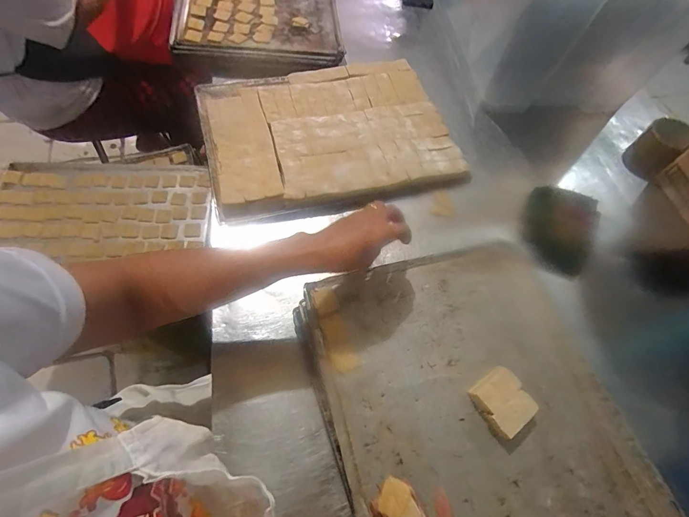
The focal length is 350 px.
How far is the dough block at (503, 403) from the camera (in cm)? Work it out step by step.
Endpoints: (484, 375), (523, 428)
Real size ≈ 8.1 cm
Apparent size = √((523 − 484)² + (428 − 375)²) = 66 px
Depth = focal length × real size / apparent size = 350 × 8.1 / 66 = 43.0 cm
